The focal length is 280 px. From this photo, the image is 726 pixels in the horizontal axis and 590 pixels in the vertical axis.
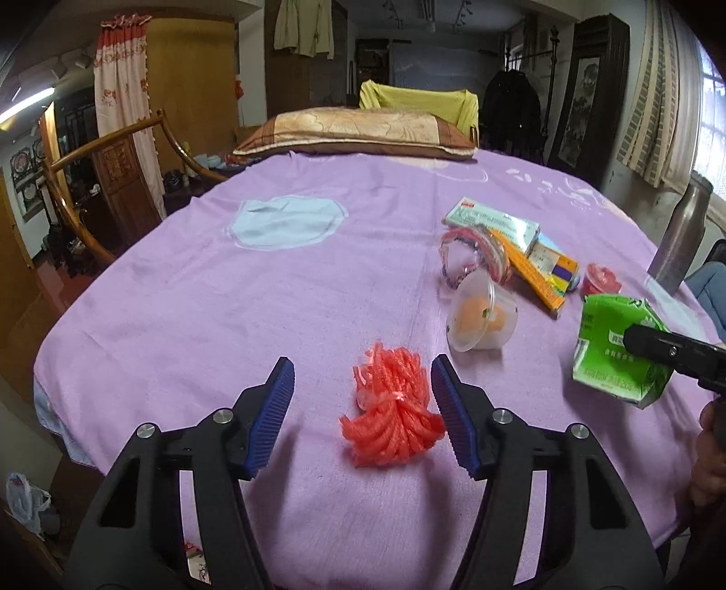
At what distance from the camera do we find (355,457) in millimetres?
125

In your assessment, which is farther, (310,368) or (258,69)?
(258,69)

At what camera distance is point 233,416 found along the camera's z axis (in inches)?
2.79

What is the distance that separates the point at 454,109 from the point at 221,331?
1384mm

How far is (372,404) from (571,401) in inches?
5.91

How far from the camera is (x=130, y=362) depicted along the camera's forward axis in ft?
0.499

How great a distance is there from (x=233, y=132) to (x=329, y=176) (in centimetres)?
227.5

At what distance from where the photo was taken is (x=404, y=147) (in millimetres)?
602

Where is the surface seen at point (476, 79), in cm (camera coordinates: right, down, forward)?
(190.9, -356.6, 343.9)

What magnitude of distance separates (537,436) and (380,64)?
5.574m

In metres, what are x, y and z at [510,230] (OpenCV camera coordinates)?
(0.153, -0.063, 0.259)

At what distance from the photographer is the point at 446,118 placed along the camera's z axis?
3.691 ft

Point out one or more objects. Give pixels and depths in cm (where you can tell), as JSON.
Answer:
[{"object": "metal bottle", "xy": [678, 236]}, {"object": "purple tablecloth", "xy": [226, 295], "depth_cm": 22.5}]

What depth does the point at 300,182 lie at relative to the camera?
0.442 metres

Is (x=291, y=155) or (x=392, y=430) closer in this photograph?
(x=392, y=430)

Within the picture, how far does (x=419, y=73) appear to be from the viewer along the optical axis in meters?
3.668

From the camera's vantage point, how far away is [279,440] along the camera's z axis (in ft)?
0.436
